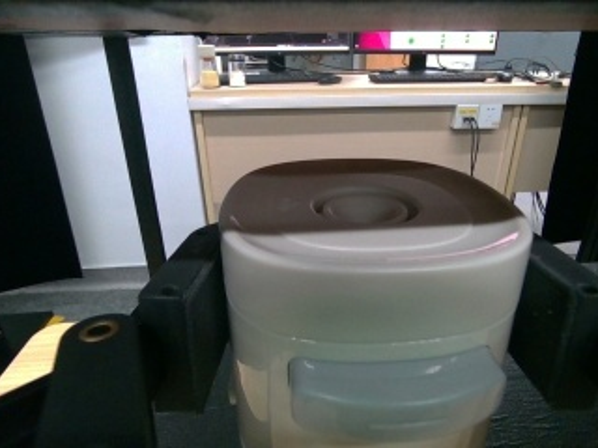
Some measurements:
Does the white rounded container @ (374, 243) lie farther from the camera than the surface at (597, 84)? no
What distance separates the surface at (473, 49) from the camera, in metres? 1.670 m.
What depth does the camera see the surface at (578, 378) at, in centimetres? Somewhere near 7.2 cm.
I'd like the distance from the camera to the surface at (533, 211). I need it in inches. Close to 65.0 in.
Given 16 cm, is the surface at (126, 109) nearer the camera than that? no
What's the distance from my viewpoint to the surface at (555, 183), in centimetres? I'd say 135.1 cm.
